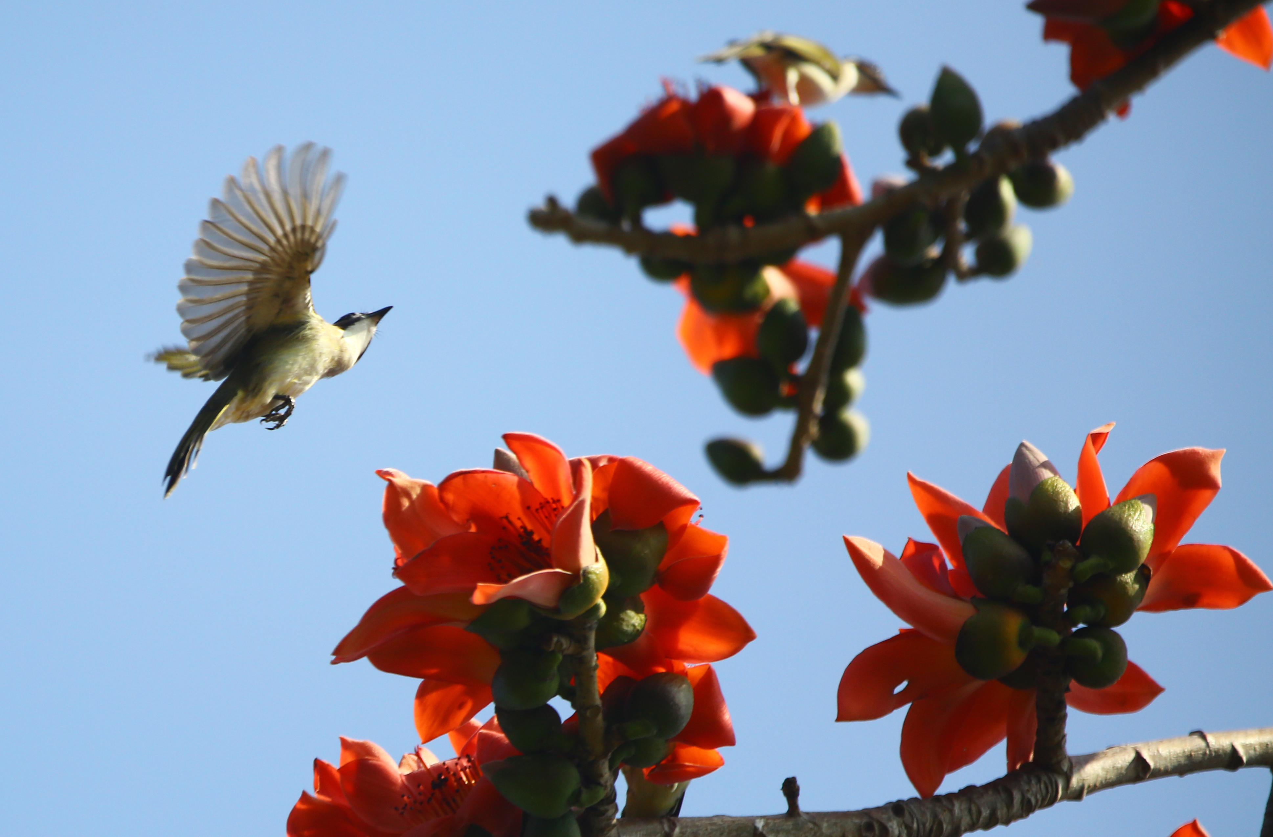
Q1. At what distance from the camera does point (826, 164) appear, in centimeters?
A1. 48.7 centimeters

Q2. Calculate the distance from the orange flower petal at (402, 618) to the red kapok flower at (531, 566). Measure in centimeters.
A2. 4.2 centimeters

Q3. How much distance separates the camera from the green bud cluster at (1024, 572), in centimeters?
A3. 51.3 centimeters

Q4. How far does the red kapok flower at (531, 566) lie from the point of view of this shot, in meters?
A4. 0.522 meters

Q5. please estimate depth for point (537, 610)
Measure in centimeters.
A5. 49.6 centimeters

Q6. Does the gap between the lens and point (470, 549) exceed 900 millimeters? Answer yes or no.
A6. no

